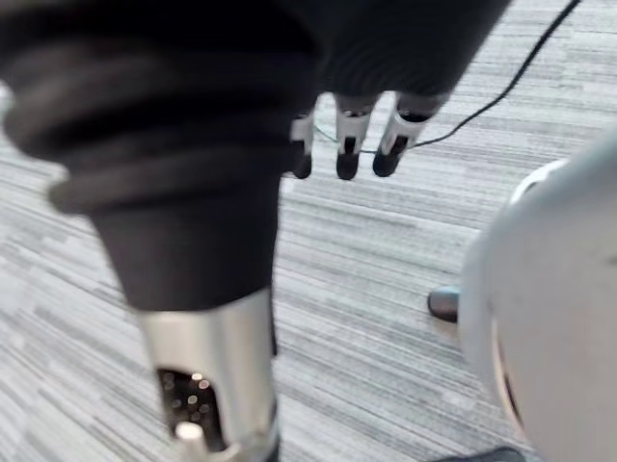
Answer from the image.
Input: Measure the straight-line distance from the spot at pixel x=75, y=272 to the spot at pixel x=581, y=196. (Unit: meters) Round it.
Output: 1.03 meters.
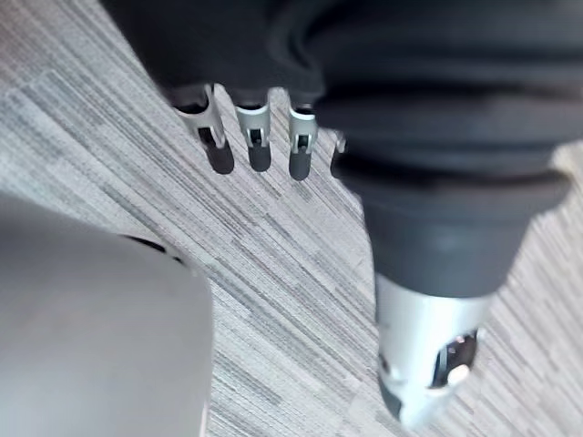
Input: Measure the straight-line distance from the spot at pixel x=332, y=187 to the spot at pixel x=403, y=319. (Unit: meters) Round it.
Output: 0.62 meters.
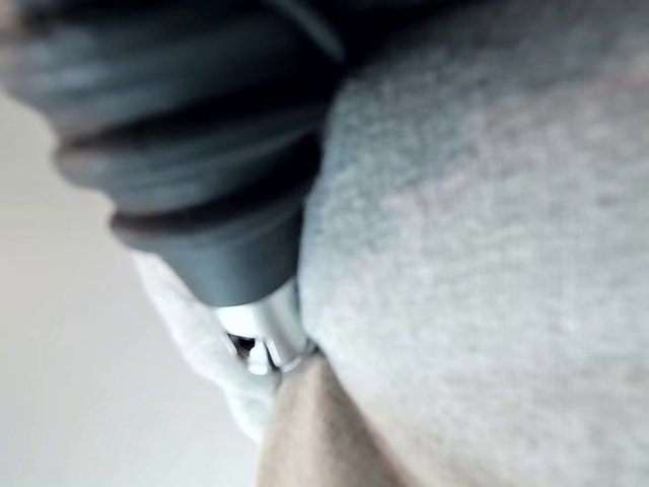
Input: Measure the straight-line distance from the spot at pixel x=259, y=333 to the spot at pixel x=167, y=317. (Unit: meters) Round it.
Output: 0.03 meters.
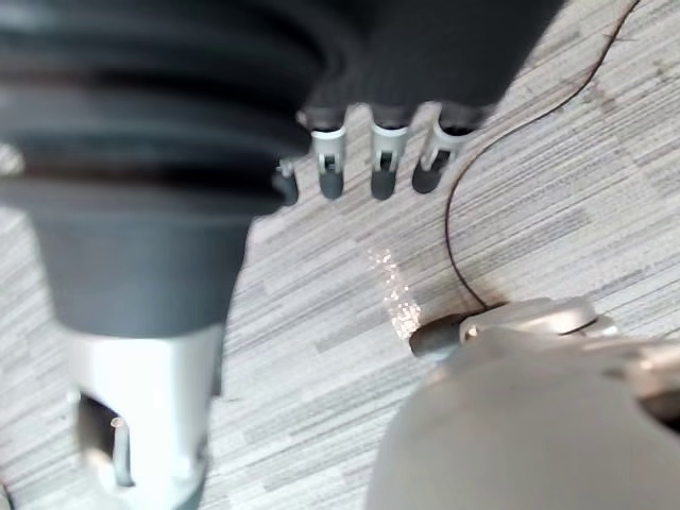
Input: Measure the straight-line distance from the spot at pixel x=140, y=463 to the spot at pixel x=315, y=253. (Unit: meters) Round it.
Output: 0.49 meters.
